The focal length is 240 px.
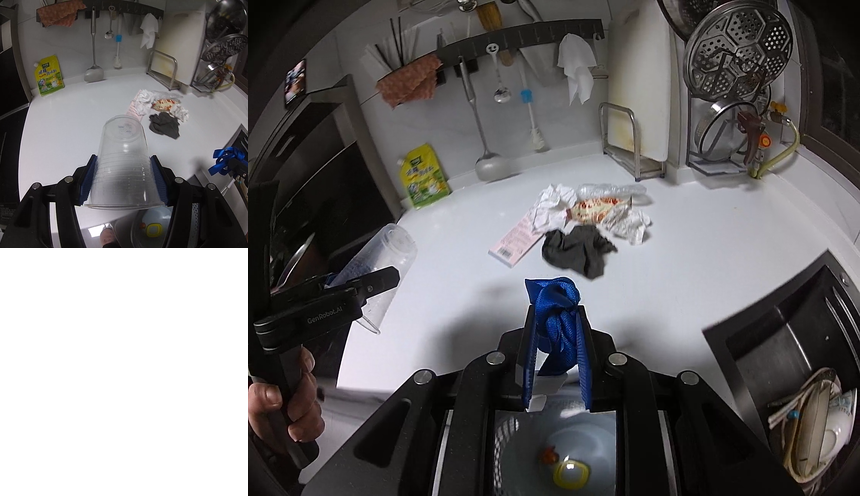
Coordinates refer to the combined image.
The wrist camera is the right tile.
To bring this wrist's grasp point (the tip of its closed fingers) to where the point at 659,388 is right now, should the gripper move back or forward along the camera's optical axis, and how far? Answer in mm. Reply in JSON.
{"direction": "back", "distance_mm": 65}

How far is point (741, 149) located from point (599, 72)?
1.335ft

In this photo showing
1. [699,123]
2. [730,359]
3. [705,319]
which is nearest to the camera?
[730,359]

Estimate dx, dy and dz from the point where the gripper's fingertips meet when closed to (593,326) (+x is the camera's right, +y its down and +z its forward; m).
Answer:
(0.044, 0.042, 0.140)

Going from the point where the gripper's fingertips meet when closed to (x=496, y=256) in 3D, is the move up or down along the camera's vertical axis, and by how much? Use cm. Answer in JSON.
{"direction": "up", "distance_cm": 4.2}

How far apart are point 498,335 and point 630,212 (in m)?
0.27

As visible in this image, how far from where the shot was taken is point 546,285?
136 mm

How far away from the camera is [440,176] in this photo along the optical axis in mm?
603

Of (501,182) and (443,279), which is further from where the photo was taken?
(501,182)

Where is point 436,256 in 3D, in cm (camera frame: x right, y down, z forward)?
(-23.5, -0.7, 42.4)

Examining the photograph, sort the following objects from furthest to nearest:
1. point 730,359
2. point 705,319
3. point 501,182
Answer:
1. point 501,182
2. point 705,319
3. point 730,359

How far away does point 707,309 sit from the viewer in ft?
0.82

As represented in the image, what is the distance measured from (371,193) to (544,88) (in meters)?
0.57

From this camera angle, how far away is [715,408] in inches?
1.81

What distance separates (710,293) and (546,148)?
571mm

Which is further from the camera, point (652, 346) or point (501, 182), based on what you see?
point (501, 182)

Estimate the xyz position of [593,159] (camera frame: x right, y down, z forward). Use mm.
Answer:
(110, -289, 629)

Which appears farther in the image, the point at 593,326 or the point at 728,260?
the point at 728,260

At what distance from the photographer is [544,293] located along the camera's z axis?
12.3 cm

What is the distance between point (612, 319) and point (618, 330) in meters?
0.02

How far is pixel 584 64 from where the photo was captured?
410 millimetres

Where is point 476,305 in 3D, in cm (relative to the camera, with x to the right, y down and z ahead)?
(-11.4, 6.5, 32.2)

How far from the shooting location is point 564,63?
0.41 meters

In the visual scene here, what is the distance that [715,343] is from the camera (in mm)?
216

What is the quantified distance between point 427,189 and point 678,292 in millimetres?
681

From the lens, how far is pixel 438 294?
1.145 ft

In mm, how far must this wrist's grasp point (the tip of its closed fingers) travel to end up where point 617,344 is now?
148
